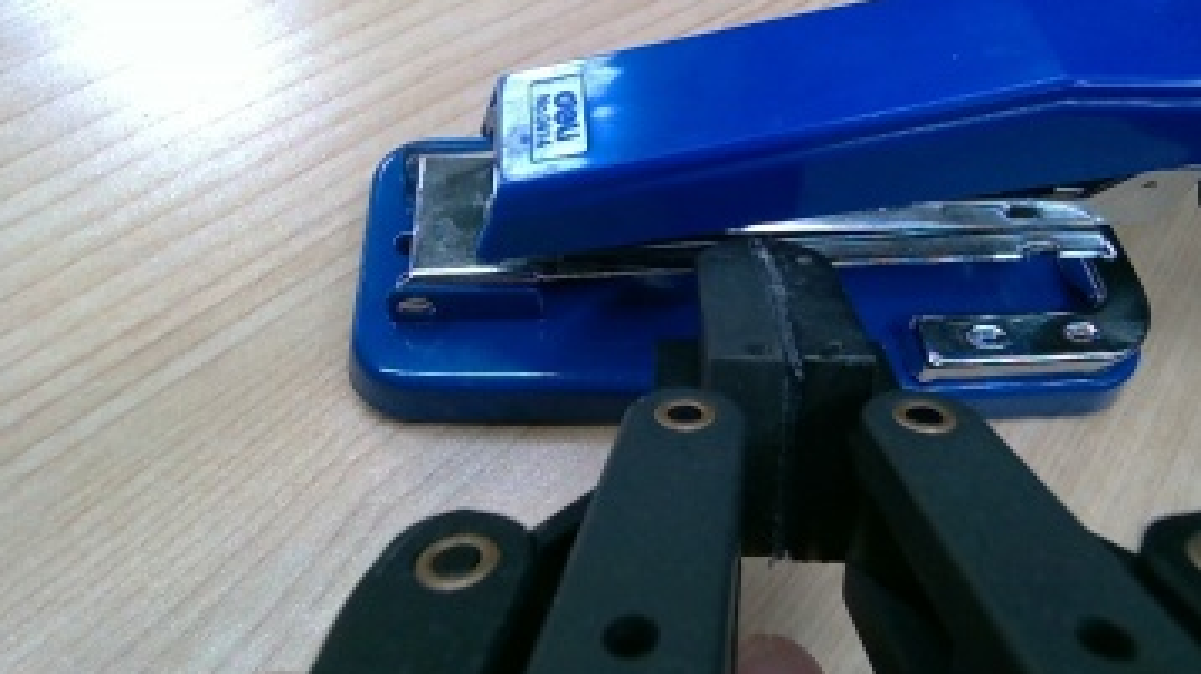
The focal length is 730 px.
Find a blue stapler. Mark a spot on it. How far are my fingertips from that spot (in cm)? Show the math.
Where the fingertips would meet: pixel (749, 305), depth ≈ 11.2 cm
Blue stapler: pixel (927, 132), depth ≈ 8.9 cm
Ahead = object depth - fingertip depth = 8.9 - 11.2 = -2.3 cm
Right of the fingertips ≈ 2.0 cm
Down from the fingertips ≈ -2.2 cm
Straight-line distance = √(ahead² + right² + down²) = √((-2.3)² + 2.0² + (-2.2)²) = 3.8 cm
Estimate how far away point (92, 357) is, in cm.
10.7
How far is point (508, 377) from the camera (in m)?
0.105
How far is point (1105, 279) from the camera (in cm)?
12.6
